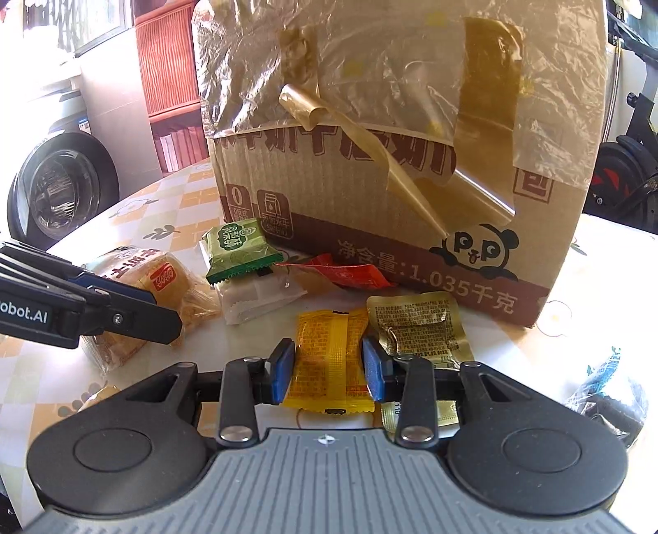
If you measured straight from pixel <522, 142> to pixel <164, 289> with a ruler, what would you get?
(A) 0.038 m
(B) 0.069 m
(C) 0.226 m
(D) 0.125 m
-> (C)
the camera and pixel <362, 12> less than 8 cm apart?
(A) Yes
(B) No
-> (B)
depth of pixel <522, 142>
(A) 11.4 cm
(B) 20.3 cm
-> (A)
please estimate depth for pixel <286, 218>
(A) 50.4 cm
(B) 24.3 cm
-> (B)
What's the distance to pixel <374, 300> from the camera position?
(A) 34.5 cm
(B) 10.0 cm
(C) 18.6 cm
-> (C)
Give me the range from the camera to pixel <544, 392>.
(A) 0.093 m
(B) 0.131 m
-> (B)
